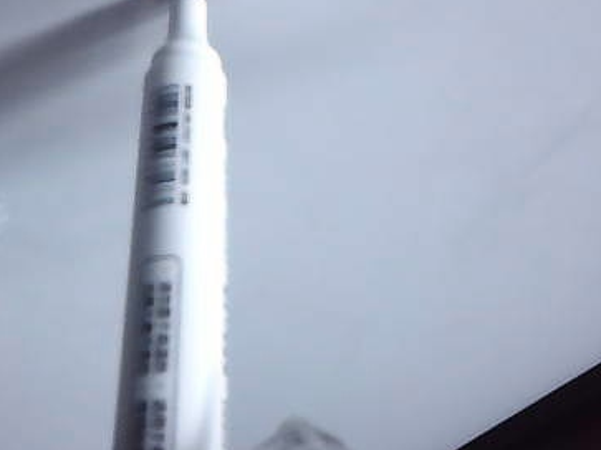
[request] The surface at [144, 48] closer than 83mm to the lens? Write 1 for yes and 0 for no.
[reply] 0
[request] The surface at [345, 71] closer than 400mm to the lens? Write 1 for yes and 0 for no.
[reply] 1
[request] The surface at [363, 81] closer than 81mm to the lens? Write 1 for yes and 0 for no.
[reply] 0
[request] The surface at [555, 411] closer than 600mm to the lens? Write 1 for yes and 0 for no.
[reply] 1
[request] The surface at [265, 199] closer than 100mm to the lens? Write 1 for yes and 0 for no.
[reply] 0
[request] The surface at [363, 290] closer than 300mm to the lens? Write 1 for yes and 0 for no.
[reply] 1
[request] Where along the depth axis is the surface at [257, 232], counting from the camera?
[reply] The camera is 224mm from the surface at [257, 232].
